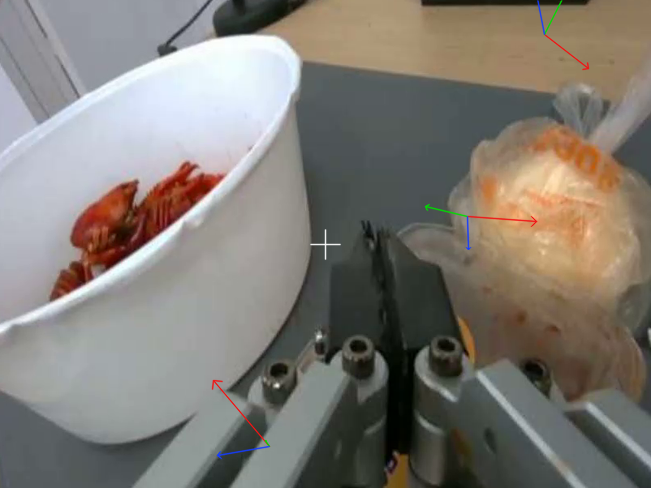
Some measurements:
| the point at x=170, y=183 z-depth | 13.0 inches |
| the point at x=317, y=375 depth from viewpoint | 3.2 inches |
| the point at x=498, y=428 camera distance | 2.7 inches |
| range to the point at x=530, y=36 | 15.5 inches |
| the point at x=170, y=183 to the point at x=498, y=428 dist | 12.2 inches |
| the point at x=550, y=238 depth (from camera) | 6.5 inches |
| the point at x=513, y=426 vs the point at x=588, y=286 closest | The point at x=513, y=426 |
